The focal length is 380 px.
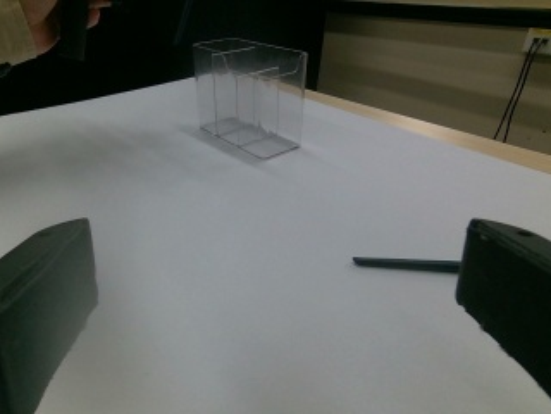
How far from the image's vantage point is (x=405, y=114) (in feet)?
5.22

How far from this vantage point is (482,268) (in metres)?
0.09

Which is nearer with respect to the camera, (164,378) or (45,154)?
(164,378)

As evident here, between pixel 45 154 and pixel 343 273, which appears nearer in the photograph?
pixel 343 273

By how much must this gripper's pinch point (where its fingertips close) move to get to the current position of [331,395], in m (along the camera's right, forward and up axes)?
(0.028, 0.067, -0.083)

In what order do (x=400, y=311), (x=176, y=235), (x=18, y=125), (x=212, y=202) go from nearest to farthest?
(x=400, y=311), (x=176, y=235), (x=212, y=202), (x=18, y=125)

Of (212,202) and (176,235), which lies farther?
(212,202)

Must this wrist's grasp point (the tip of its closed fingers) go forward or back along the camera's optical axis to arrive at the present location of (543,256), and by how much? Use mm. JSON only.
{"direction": "back", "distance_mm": 39}

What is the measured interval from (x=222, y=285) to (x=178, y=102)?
398 mm

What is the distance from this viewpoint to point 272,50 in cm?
40.6

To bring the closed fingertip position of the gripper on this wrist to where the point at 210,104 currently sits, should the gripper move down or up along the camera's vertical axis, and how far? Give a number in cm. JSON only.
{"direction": "up", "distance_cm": 12.5}

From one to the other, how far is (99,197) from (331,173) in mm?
220

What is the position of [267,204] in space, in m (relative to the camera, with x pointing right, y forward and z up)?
(-0.007, 0.322, 0.002)

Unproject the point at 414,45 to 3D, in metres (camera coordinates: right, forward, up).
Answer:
(0.519, 1.460, 0.608)

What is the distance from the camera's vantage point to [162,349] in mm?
198

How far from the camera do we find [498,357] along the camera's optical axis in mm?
202

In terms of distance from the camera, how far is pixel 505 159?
1.480 feet

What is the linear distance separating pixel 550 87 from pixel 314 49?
2.497 feet

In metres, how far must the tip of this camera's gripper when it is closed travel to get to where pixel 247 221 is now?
0.19

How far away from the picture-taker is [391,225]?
0.30 m

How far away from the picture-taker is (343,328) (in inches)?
8.41

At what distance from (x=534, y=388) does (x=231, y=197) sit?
0.23 m

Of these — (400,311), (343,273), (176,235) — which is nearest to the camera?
(400,311)

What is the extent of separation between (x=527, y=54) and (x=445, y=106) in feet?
0.95

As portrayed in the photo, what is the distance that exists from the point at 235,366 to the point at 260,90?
0.25 metres

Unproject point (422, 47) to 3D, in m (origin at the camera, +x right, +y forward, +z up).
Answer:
(0.543, 1.441, 0.593)

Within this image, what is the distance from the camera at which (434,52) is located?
142.3 centimetres
